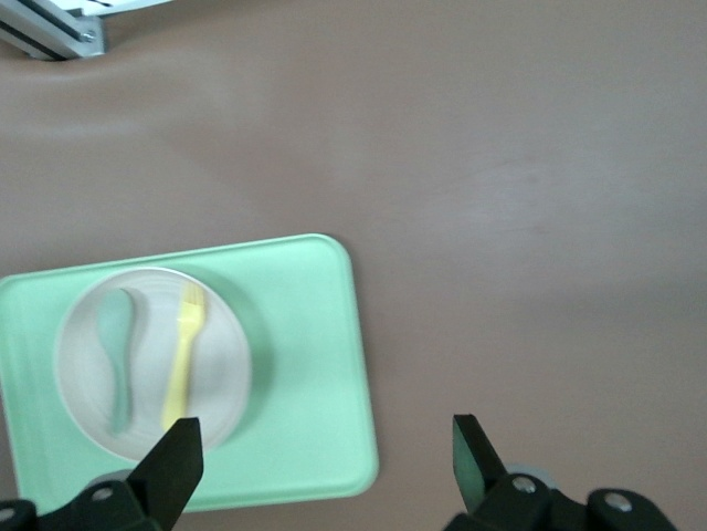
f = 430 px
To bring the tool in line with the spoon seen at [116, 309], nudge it left.
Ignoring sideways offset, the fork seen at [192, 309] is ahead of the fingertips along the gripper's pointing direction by 26.4 cm.
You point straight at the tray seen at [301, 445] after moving 4.3 cm to the left and 15.1 cm down.
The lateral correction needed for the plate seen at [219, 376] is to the left.
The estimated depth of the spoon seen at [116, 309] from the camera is 41.9 cm.
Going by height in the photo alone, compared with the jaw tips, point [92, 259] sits higher.
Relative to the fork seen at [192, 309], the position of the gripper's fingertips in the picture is lower.
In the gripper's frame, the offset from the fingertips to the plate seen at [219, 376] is 12.6 cm to the left, 8.2 cm down and 26.2 cm forward.
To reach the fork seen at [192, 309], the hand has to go left.
